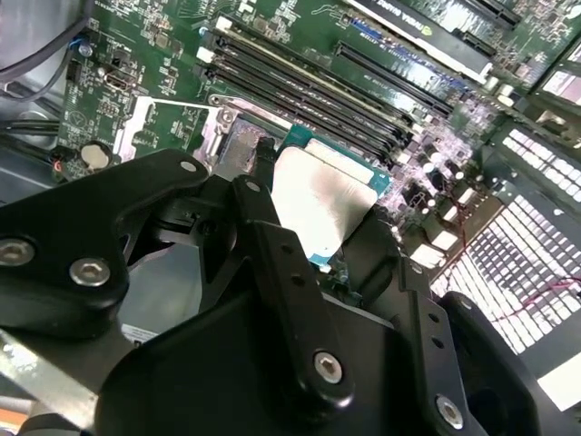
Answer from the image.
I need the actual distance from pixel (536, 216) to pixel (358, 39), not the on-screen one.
6.2 inches.
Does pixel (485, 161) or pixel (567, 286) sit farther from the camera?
Pixel (485, 161).
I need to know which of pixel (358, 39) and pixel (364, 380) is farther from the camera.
Pixel (358, 39).
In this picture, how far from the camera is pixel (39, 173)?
11.3 inches.
